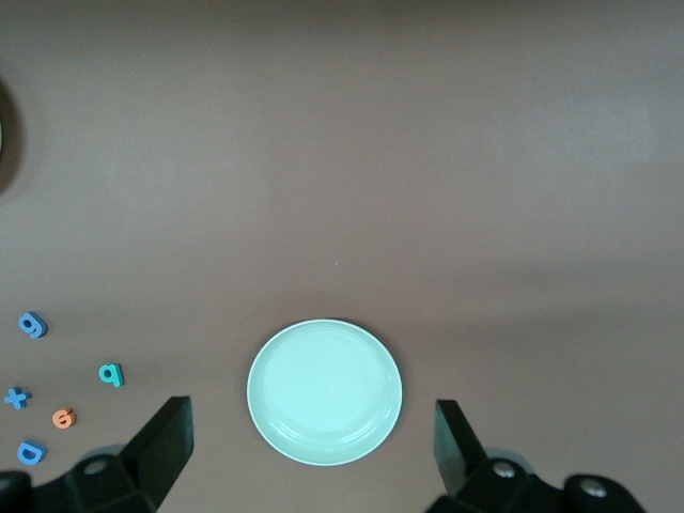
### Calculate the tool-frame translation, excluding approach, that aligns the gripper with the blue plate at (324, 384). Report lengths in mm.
13 left, then 151 down

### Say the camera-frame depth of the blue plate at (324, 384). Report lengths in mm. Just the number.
548

